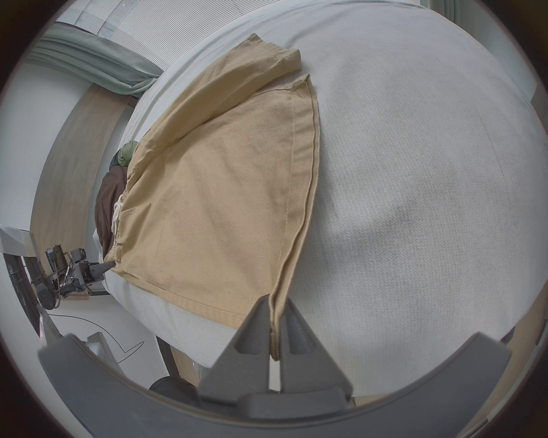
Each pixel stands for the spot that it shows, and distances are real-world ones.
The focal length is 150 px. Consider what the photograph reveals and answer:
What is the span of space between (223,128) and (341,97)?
14.2cm

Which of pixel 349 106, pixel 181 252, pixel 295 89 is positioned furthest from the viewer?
pixel 181 252

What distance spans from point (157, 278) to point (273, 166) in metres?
0.22

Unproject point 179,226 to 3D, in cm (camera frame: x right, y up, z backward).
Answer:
(-12.2, -0.9, -17.1)

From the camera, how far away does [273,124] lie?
0.461 ft

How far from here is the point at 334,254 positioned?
4.04 inches

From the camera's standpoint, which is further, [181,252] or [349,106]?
[181,252]

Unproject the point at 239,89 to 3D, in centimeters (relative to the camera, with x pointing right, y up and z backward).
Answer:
(-4.4, 16.4, -14.7)

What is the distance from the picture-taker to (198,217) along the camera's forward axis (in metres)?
0.16

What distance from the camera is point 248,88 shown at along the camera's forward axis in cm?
14.7

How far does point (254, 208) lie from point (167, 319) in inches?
8.90

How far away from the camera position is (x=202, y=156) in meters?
0.17

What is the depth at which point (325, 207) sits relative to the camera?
110 millimetres

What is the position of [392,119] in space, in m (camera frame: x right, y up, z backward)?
(0.104, 0.087, -0.091)

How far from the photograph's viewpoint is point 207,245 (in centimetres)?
14.7

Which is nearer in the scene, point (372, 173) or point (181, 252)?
point (372, 173)

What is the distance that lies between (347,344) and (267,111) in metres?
0.23

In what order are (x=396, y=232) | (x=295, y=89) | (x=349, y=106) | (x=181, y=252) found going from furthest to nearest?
(x=181, y=252)
(x=295, y=89)
(x=349, y=106)
(x=396, y=232)

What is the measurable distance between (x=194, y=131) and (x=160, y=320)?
0.31m

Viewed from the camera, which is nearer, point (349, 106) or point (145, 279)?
point (349, 106)

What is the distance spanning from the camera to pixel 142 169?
0.21 m

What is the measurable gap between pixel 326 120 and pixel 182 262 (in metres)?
0.22

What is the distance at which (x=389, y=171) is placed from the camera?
0.09m
